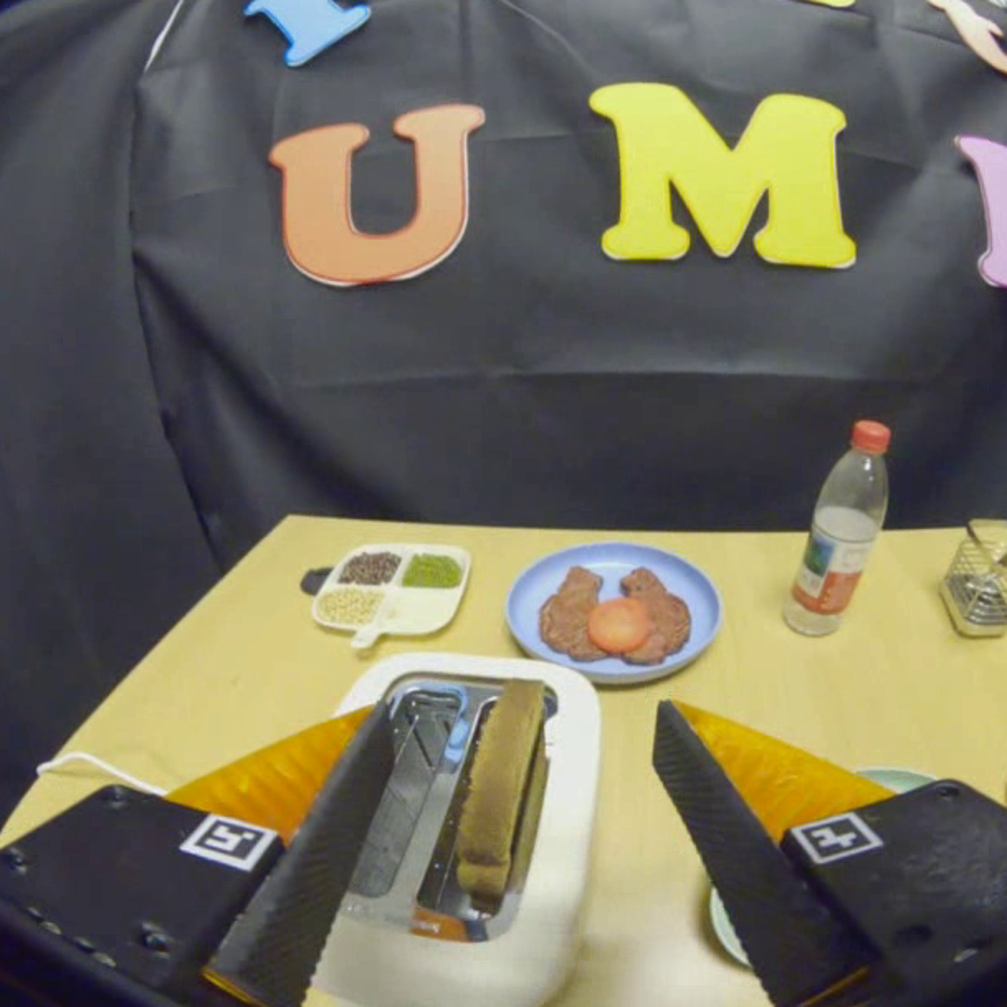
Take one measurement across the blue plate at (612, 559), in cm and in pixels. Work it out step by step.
Actual size ≈ 21.2 cm
Opposite edges: (506, 613), (720, 613)
Apparent size = 720 - 506 = 214 px
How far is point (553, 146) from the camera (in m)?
0.588
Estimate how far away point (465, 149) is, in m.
0.598
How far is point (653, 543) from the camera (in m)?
0.651
